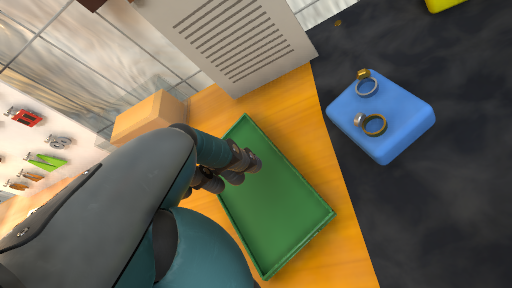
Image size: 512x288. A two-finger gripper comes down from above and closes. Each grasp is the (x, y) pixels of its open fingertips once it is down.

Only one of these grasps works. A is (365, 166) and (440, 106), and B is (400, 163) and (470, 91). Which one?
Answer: A

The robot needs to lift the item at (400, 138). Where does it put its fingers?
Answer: [[344, 147], [411, 85]]

